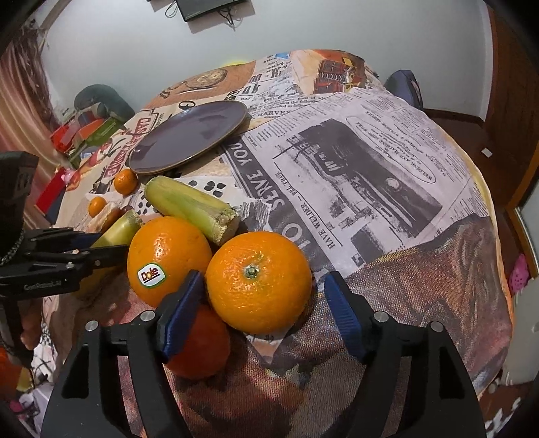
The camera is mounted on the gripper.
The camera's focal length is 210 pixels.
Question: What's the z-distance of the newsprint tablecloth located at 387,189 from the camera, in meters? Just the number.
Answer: 0.155

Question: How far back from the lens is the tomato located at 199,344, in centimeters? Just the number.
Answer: 8.9

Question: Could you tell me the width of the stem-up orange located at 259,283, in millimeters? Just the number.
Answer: 58

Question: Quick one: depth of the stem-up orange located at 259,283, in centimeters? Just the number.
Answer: 10.0

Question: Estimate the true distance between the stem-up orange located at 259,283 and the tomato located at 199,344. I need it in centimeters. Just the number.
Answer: 4.5

